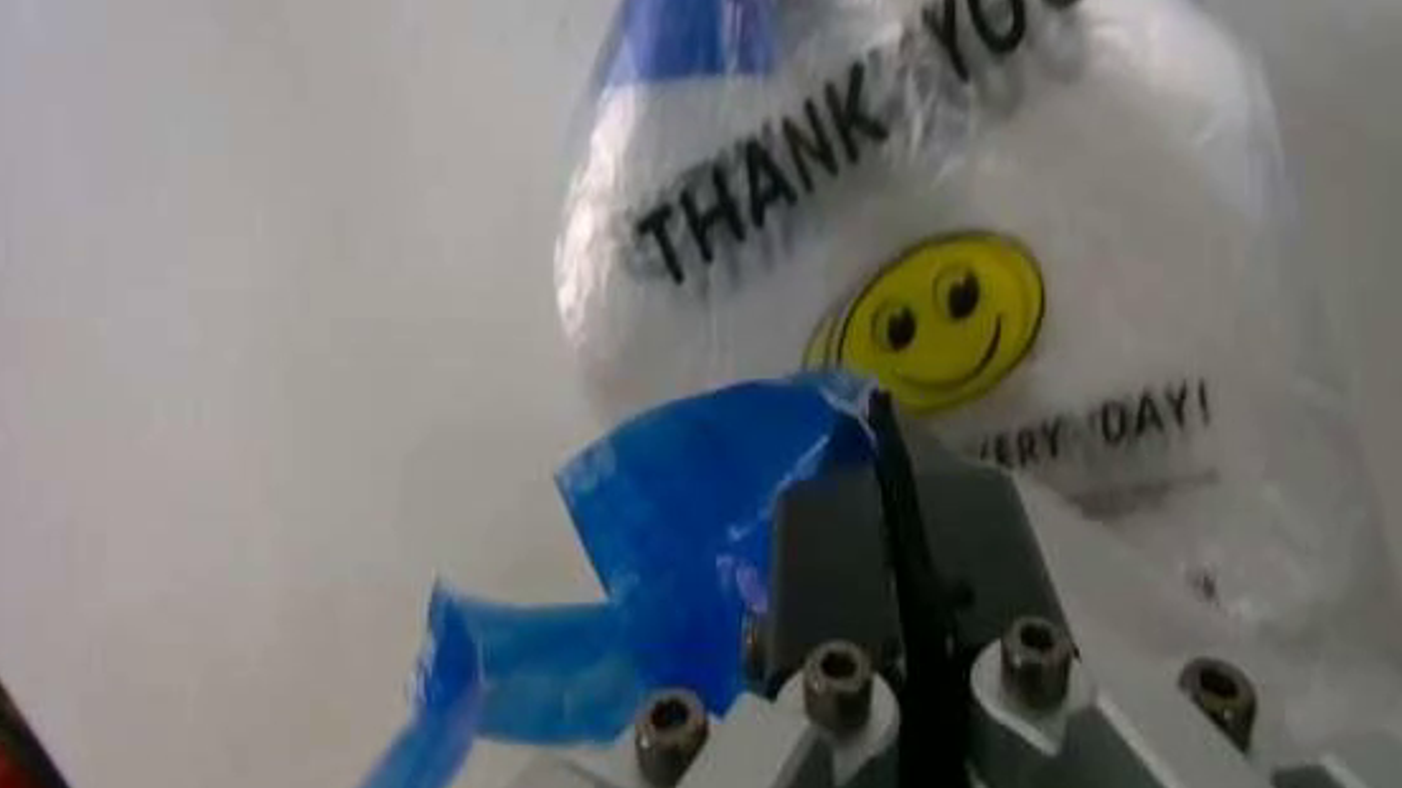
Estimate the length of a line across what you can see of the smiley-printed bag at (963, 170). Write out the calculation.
Physical size ≈ 32.7 cm
Endpoints: (606, 53), (1296, 279)
Apparent size = √((1296 − 606)² + (279 − 53)²) = 726 px
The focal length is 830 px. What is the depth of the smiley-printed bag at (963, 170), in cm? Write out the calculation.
Depth = focal length × physical size / apparent size = 830 × 32.7 / 726 = 37.4 cm
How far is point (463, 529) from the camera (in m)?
0.569
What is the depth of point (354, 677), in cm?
62.9
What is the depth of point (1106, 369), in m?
0.373
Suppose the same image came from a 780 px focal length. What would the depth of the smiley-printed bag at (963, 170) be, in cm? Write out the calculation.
Depth = focal length × physical size / apparent size = 780 × 32.7 / 726 = 35.1 cm
